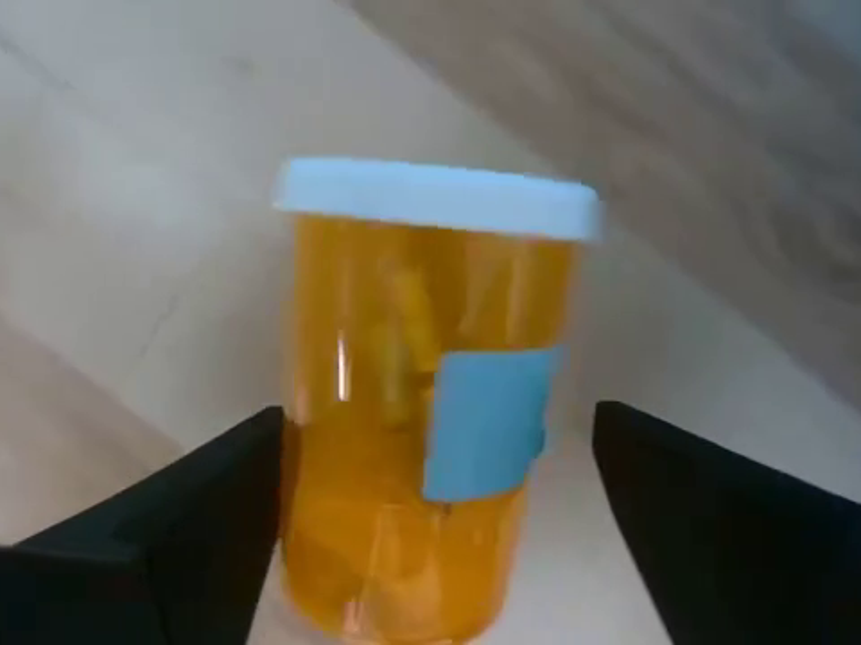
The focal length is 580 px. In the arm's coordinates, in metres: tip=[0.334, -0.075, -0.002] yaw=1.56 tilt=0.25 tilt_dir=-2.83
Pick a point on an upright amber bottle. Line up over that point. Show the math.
Upright amber bottle: pixel (424, 395)
Where the gripper would land: (439, 429)
Gap right in the picture ≈ -0.002 m
Gap up in the picture ≈ 0.013 m
Picture right, in the arm's axes = (cos(yaw), sin(yaw)) = (cos(1.56), sin(1.56)) = (0.011, 1.000)
Picture up, in the arm's axes = (-sin(yaw), cos(yaw)) = (-1.000, 0.011)
Move = gap right × picture right + gap up × picture up = -0.002 × (0.011, 1.000) + 0.013 × (-1.000, 0.011) = (-0.013, -0.002) m
Target = tip + move = (0.334, -0.075) + (-0.013, -0.002) = (0.321, -0.077) m
Distance to move = √((-0.013)² + (-0.002)²) = 0.013 m
Lined up before the move (within 0.02 m)? 0.013 < 0.02, so yes
